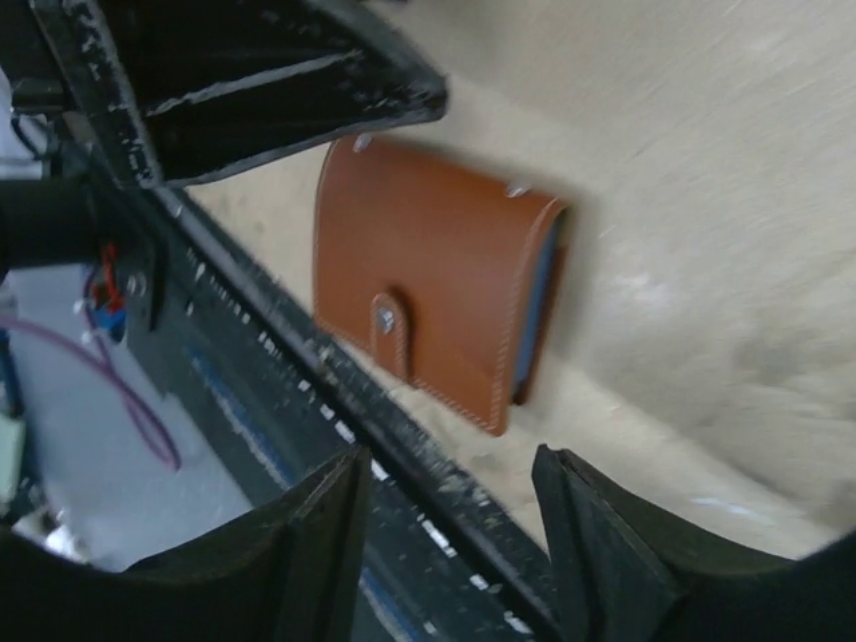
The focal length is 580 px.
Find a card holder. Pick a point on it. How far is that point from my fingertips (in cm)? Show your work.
Where the fingertips would meet: at (456, 432), depth ~ 14.8 cm
Card holder: at (439, 253), depth ~ 18.7 cm
Forward = object depth - fingertip depth = 18.7 - 14.8 = 3.9 cm
Right of the fingertips ~ -0.6 cm
Down from the fingertips ~ -5.0 cm
Distance = sqrt(forward**2 + right**2 + down**2) = sqrt(3.9**2 + (-0.6)**2 + (-5.0)**2) = 6.4 cm
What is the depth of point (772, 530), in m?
0.153
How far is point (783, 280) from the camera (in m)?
0.138
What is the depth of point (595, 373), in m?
0.180
